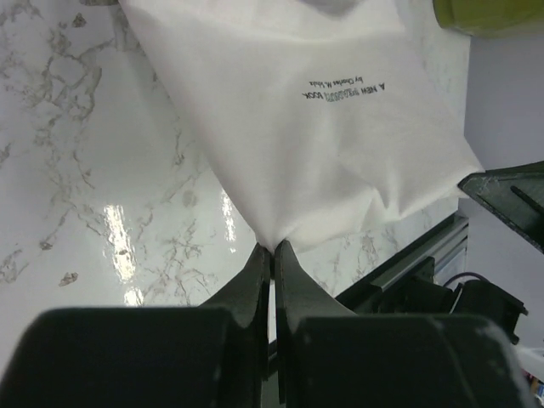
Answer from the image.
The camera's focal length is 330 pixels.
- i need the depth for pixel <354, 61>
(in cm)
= 26
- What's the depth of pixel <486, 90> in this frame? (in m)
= 0.65
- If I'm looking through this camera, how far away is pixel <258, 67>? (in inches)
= 8
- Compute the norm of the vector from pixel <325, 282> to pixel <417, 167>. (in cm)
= 20
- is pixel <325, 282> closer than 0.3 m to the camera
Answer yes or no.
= No.
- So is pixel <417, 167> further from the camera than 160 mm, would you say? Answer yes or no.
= Yes.
